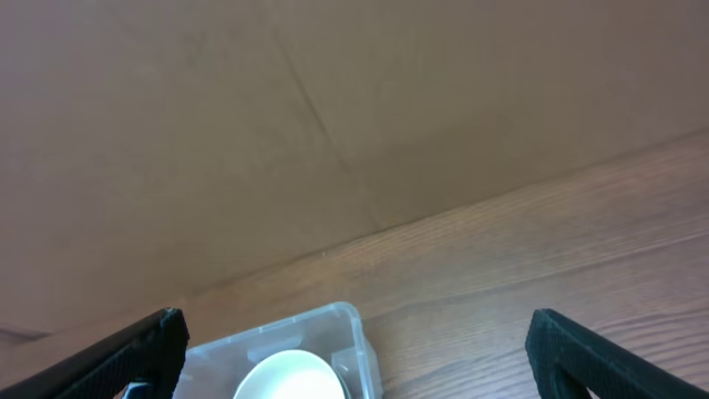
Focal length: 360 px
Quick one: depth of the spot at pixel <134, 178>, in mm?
517 mm
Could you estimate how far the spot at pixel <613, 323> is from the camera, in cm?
46.5 cm
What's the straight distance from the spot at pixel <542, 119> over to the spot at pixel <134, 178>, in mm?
599 mm
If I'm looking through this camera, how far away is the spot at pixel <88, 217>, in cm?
56.1 cm
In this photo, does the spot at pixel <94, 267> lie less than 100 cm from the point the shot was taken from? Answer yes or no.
yes
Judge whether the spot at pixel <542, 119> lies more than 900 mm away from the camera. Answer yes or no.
no
